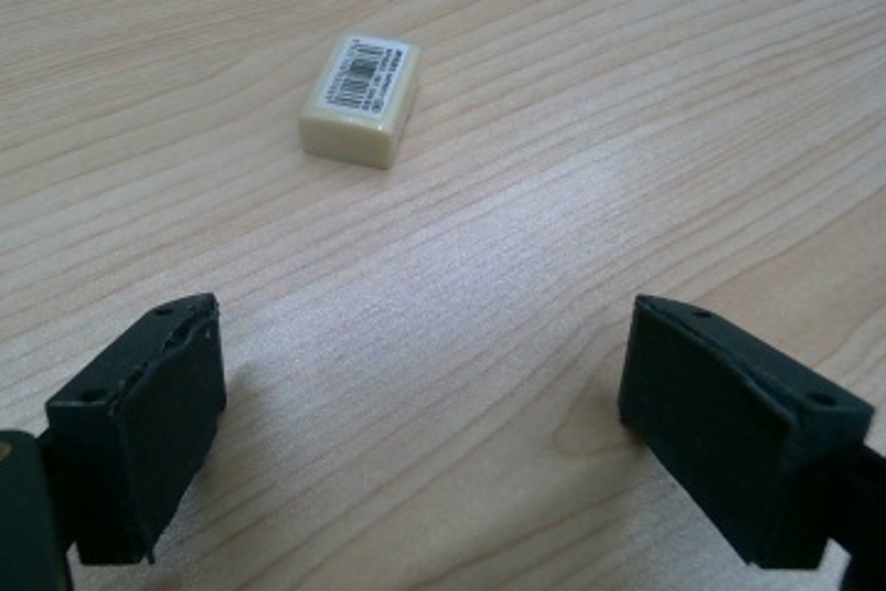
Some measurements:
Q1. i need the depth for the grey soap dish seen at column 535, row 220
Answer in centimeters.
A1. grey soap dish not visible

